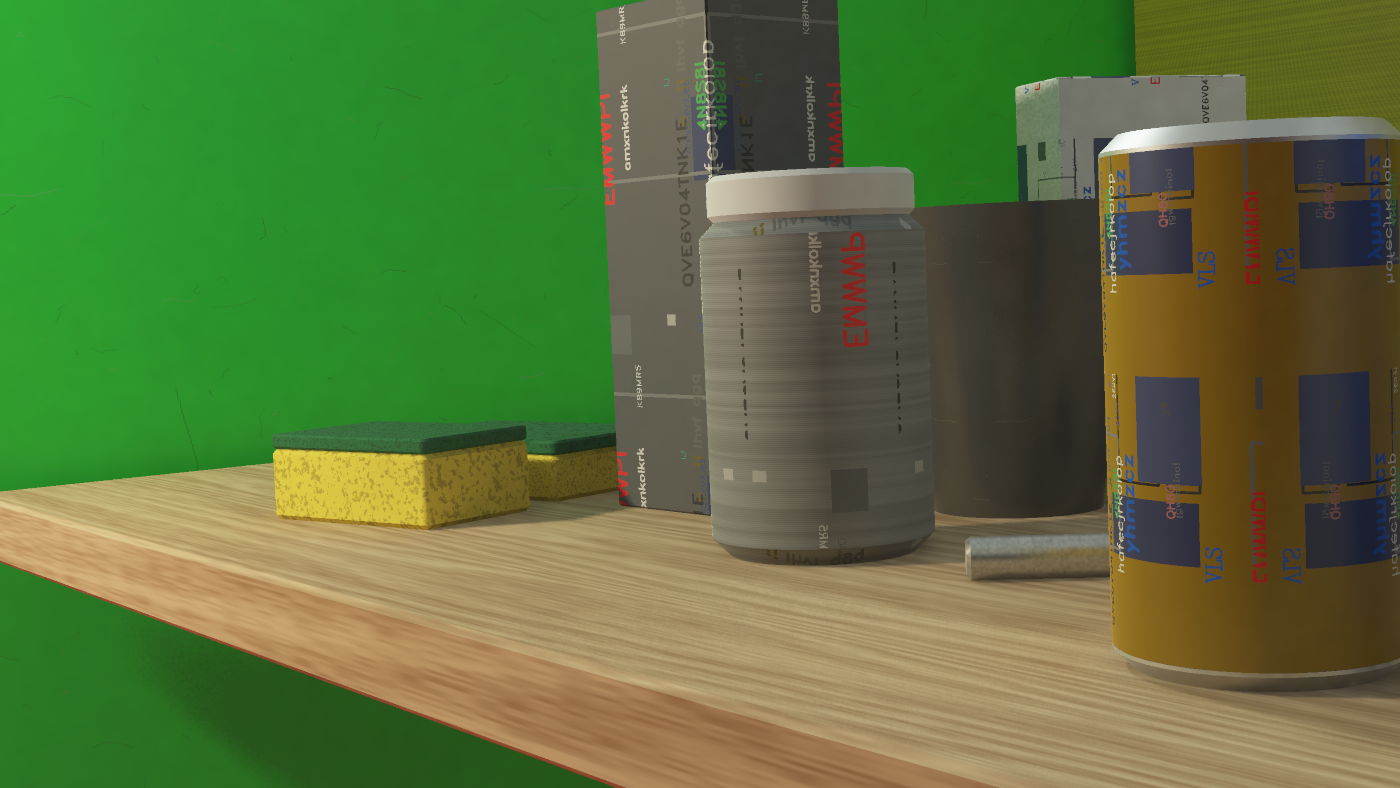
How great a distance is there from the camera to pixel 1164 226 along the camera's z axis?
0.392 meters

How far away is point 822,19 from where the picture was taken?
0.724 meters

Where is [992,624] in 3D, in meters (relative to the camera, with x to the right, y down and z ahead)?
(0.076, 0.060, 0.477)

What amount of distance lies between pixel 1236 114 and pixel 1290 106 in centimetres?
54.2

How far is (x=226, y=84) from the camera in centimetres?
99.5

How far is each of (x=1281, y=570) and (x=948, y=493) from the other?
0.294 m

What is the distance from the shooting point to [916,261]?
587 millimetres

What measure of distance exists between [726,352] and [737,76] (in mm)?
154

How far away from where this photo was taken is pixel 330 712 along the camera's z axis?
1043mm

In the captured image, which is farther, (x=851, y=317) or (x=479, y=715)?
(x=851, y=317)

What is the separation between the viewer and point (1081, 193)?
0.788 m

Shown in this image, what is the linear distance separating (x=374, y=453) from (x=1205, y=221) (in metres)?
0.410

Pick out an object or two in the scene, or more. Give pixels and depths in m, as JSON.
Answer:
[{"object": "jar", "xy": [817, 366], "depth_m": 0.571}, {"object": "cup", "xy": [1016, 357], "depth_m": 0.654}]

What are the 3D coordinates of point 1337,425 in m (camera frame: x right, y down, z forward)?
(0.134, 0.007, 0.385)

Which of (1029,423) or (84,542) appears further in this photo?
(84,542)

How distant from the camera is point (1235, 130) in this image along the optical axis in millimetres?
384

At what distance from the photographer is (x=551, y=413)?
112.4cm

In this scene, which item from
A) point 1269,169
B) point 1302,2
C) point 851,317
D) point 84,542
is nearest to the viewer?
point 1269,169
